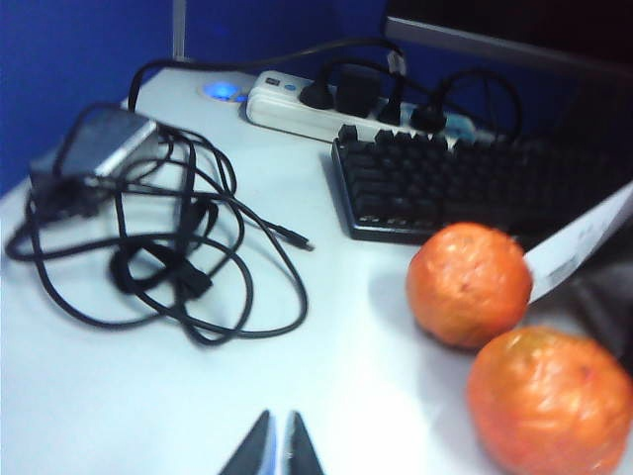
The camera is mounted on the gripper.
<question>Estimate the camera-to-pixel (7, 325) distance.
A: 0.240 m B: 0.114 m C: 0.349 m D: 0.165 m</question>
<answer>A: 0.240 m</answer>
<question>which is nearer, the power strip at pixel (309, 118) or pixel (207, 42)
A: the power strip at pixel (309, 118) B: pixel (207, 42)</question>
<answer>A: the power strip at pixel (309, 118)</answer>
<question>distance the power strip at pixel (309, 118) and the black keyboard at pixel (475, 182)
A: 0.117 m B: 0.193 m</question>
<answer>B: 0.193 m</answer>
